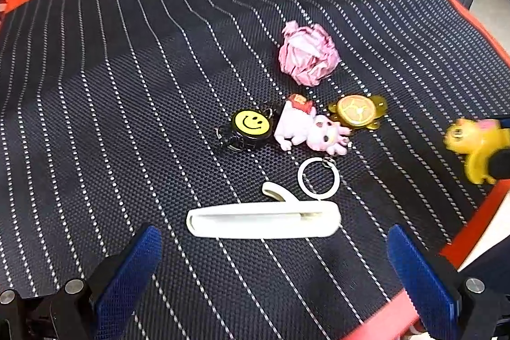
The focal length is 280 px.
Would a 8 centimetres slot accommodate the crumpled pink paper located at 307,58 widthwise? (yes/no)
yes
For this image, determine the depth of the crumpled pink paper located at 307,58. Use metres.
0.168 metres
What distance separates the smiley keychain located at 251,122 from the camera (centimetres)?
15.7 centimetres
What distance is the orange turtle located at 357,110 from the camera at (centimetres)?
17.5 centimetres
